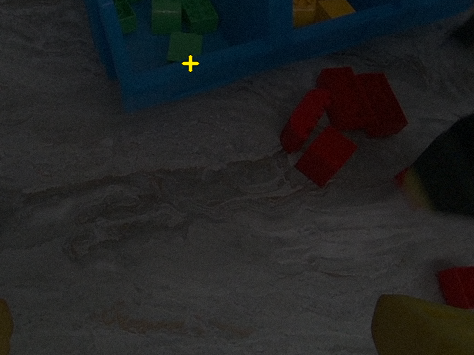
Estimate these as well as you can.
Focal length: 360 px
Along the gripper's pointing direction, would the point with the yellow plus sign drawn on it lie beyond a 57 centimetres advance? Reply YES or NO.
NO
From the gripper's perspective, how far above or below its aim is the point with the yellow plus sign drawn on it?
Up 2.9 centimetres
